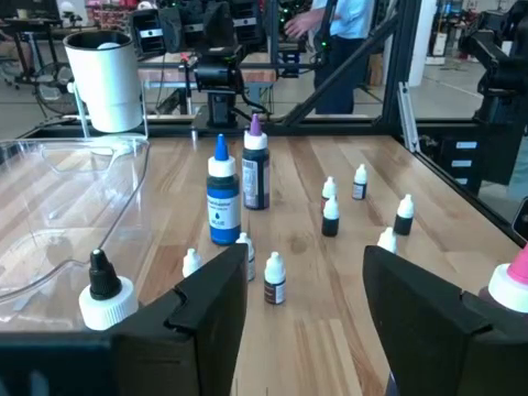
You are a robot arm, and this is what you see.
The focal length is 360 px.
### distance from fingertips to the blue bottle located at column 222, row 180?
about 26.4 centimeters

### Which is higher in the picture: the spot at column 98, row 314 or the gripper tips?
the gripper tips

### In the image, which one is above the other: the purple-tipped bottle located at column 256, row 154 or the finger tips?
the purple-tipped bottle located at column 256, row 154

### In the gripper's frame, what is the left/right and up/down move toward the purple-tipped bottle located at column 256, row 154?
left: 3.9 centimeters / down: 3.9 centimeters

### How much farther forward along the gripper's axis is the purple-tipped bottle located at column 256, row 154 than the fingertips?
about 33.2 centimeters

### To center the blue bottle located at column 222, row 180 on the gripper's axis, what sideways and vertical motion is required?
left: 6.9 centimeters / down: 4.8 centimeters

